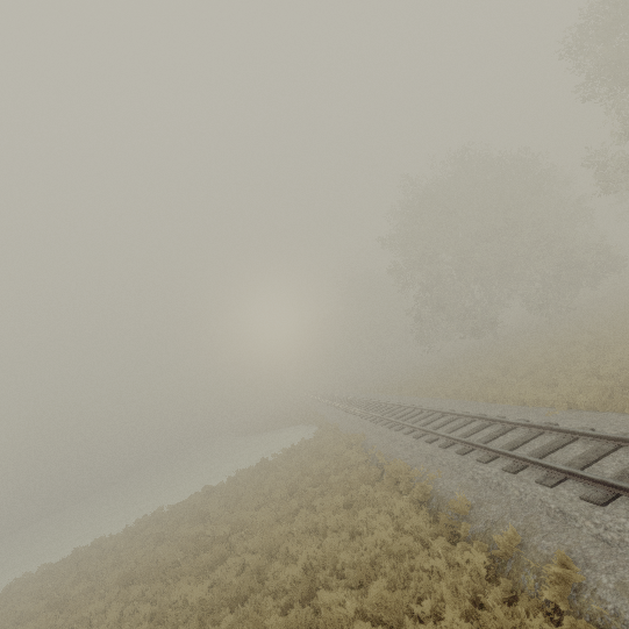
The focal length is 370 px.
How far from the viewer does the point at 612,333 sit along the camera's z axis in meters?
19.6

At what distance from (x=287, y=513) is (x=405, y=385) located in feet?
66.4

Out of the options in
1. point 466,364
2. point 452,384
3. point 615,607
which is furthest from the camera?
point 466,364

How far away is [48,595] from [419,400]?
19.4 m

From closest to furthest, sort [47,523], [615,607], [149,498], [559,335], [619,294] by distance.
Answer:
[615,607] < [559,335] < [619,294] < [149,498] < [47,523]

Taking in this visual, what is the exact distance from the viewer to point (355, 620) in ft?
23.5

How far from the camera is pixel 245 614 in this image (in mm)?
8970

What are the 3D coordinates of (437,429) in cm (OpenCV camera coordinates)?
(496, 460, 1493)

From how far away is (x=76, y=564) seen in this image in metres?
19.3

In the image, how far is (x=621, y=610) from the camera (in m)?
4.81

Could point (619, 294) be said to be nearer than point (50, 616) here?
No

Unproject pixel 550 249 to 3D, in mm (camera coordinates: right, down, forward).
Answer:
(18822, -5189, 29004)

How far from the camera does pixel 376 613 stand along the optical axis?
699 cm

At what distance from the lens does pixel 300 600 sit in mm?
8359

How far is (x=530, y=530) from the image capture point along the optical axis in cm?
693

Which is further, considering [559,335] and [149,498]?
[149,498]

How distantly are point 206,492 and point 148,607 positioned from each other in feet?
43.8

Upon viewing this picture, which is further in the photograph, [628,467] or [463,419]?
[463,419]

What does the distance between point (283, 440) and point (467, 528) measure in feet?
96.7

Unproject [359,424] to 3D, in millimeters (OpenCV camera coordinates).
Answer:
(2828, 6781, 23043)
